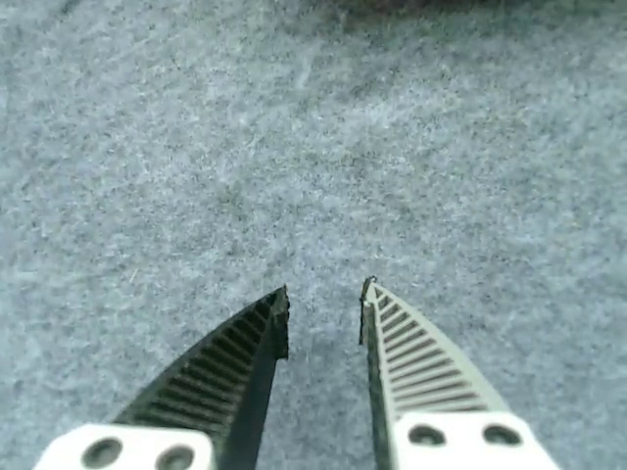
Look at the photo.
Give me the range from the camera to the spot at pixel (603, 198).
Roughly 12.9 centimetres

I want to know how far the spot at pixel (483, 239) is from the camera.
Roughly 13.2 centimetres

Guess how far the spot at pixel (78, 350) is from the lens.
Roughly 14.3 centimetres

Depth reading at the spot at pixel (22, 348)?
Roughly 14.6 centimetres

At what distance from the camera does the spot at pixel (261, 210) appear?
Roughly 14.0 centimetres

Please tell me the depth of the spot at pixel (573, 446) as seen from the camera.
Roughly 12.4 centimetres

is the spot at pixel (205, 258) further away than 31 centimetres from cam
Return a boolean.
False

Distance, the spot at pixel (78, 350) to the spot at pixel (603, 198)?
Roughly 16.8 centimetres

